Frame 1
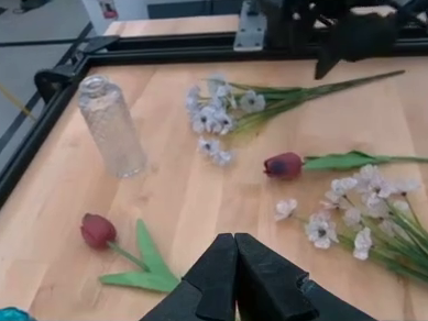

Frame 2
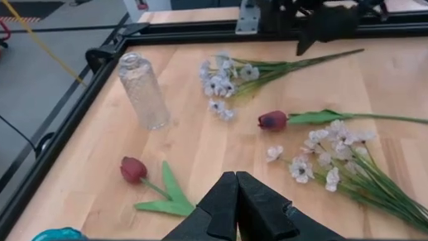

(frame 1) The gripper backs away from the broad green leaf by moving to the left.
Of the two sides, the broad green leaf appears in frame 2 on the right.
